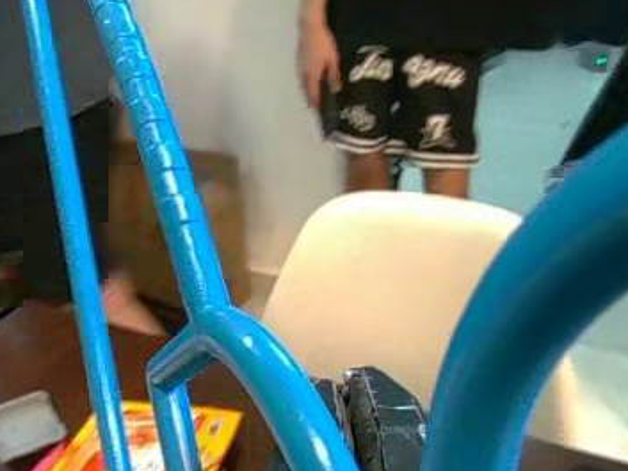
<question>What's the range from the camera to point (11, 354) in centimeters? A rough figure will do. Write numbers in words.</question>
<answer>Sixty-nine centimetres</answer>
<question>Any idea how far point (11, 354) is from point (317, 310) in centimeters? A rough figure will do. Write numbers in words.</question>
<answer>Thirty-one centimetres</answer>
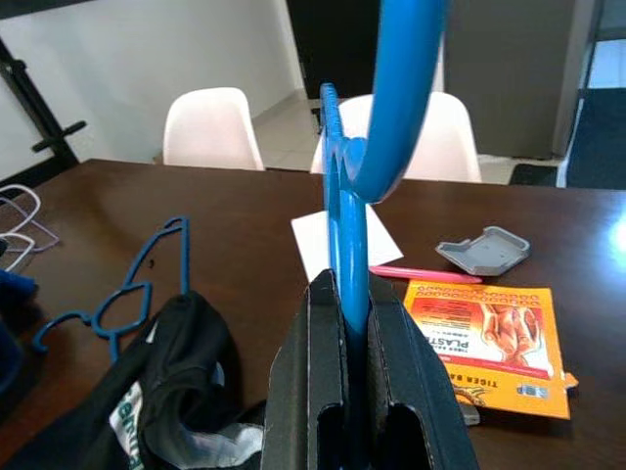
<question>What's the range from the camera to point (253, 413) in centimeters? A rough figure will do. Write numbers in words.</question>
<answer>Twenty-nine centimetres</answer>
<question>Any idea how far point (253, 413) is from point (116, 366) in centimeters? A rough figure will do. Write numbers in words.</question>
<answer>Fifteen centimetres</answer>
